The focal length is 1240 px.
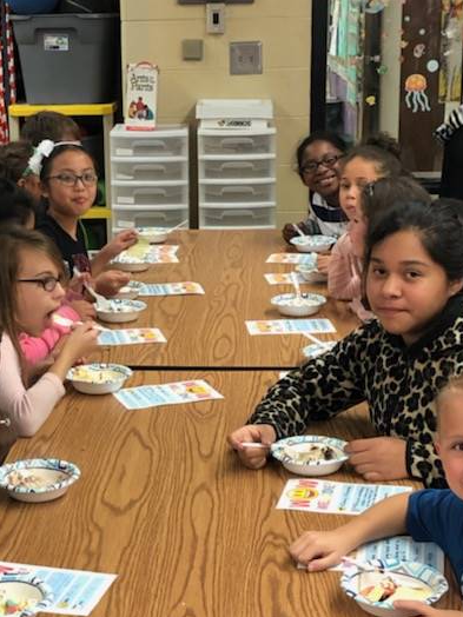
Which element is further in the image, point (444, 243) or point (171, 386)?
point (171, 386)

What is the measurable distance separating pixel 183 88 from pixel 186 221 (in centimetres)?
59

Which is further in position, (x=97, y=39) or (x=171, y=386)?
(x=97, y=39)

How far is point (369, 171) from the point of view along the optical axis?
12.4 ft

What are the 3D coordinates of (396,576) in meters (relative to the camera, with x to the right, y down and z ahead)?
(0.23, 0.37, 1.72)

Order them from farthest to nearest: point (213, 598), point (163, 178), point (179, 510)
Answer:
point (163, 178), point (179, 510), point (213, 598)

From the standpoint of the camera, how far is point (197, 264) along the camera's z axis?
4.36 m

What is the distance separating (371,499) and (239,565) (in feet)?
1.03

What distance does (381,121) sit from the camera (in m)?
6.02

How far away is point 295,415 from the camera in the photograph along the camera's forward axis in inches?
94.3

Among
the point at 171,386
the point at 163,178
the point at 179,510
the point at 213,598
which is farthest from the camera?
the point at 163,178

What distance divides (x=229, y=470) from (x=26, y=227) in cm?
103

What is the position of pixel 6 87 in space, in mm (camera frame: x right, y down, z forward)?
(-1072, -1050, 5888)

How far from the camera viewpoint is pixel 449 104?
233 inches

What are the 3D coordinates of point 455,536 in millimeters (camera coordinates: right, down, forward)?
(322, 329, 1794)

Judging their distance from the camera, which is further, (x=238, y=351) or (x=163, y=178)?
(x=163, y=178)

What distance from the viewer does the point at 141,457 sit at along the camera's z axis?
2.29 meters

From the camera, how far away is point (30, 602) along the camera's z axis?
1.64m

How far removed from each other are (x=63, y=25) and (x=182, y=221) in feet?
3.45

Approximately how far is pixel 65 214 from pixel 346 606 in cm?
247

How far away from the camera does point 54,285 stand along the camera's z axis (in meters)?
2.79

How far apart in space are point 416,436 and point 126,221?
11.5 ft

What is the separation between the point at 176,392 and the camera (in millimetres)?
2725
